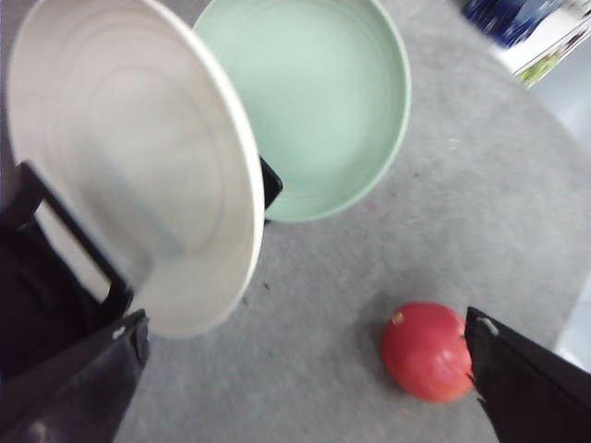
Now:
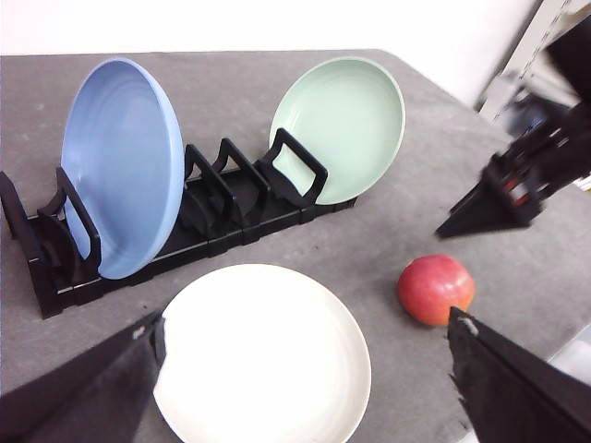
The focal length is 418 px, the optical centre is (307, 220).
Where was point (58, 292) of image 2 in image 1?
out of view
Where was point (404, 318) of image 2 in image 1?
[387, 384]
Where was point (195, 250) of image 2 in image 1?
hidden
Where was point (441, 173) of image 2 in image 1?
[413, 117]
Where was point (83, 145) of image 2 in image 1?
out of view
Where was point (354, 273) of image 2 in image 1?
[319, 321]
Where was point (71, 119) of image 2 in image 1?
out of view
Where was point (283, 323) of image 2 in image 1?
out of view
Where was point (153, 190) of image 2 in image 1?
out of view
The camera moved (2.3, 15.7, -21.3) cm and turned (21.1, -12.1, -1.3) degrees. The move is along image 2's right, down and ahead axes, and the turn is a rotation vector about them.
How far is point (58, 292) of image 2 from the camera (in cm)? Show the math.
Match in image 1: out of view, so can't triangulate
Depth by eye ≈ 38.0 cm
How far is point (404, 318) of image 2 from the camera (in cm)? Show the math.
Match in image 1: (387, 384)
Lens distortion: small
With the camera's turn undone = (387, 384) rotated by (-21.1, 12.1, 1.3) degrees = (515, 633)
Disparity in y = 633 - 318 = 315 px
Pixels from centre = 633 - 220 = 413 px
Depth = (focal length · move down - pixels from centre · move ahead) / disparity = (418 · 15.7 - 413 · (-21.3)) / 315 = (6562.6 - (-8796.9)) / 315 = 15359.5 / 315 = 48.8 cm
